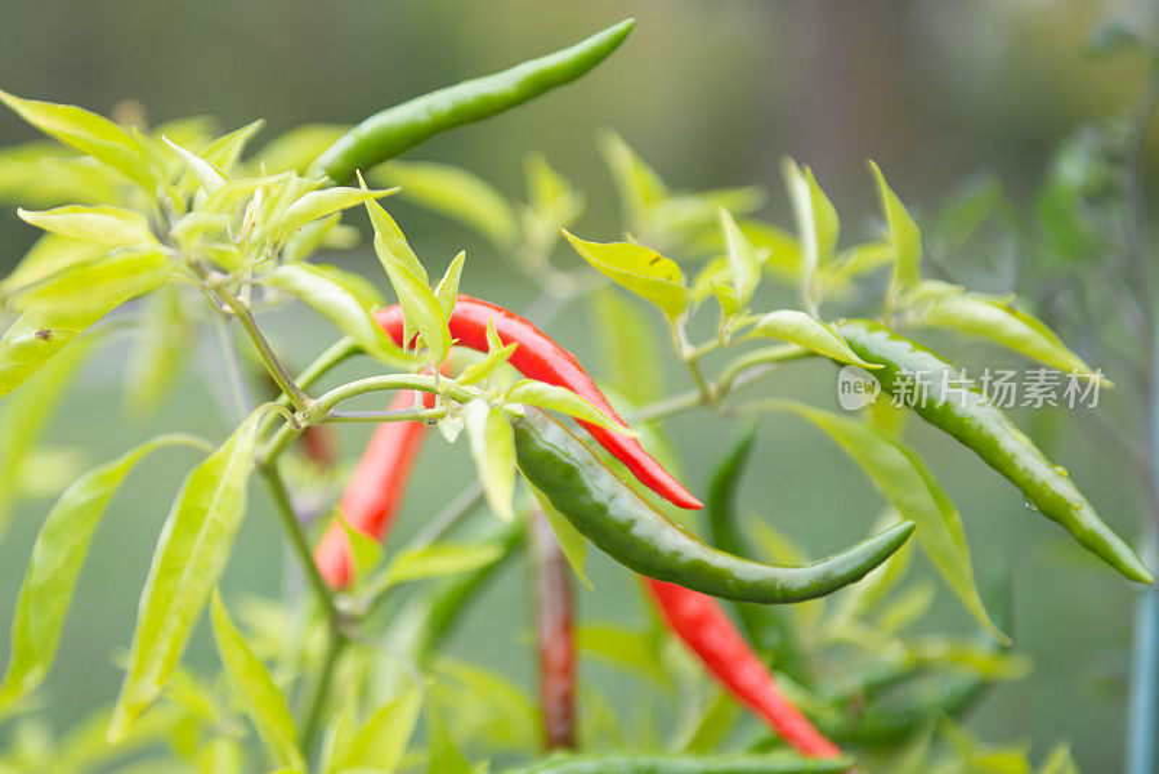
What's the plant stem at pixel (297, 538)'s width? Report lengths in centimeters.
0.3 cm
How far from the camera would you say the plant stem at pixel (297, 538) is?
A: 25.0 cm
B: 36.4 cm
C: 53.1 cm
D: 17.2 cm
B: 36.4 cm
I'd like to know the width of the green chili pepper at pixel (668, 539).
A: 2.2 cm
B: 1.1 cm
B: 1.1 cm
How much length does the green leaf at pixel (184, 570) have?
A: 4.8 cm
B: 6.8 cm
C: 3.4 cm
B: 6.8 cm
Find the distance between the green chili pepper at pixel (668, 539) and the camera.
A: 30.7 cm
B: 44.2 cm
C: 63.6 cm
A: 30.7 cm
